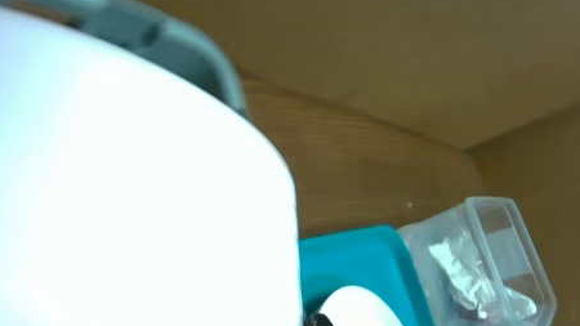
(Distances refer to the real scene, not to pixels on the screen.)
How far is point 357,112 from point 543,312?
0.41 meters

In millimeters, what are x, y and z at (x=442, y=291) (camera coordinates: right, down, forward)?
(197, 166, 533)

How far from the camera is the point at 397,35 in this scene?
17.08 inches

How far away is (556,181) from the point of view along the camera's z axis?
1006mm

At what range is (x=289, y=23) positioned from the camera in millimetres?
365

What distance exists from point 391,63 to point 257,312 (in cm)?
45.8

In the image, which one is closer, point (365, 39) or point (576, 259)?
point (365, 39)

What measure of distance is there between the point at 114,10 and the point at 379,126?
1.751 ft

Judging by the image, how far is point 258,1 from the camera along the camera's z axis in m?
0.33

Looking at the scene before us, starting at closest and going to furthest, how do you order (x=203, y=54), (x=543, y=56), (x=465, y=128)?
(x=203, y=54), (x=543, y=56), (x=465, y=128)

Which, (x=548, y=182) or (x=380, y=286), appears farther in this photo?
(x=548, y=182)

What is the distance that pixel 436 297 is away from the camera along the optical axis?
0.54 m

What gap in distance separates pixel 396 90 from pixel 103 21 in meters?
0.45

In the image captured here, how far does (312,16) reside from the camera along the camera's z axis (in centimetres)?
36.4

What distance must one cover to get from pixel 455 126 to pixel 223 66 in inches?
28.66

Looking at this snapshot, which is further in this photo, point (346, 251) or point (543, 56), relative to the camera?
point (543, 56)

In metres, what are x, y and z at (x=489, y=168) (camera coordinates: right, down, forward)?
(0.521, 0.014, 1.096)

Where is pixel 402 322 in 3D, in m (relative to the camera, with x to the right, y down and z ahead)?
(0.127, 0.179, 0.461)

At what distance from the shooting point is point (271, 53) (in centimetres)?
40.1

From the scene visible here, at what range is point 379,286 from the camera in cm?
45.4

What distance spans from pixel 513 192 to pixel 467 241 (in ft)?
2.29

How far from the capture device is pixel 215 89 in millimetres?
212

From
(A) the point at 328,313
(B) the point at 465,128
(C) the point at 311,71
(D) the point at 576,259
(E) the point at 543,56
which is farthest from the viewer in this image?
(D) the point at 576,259
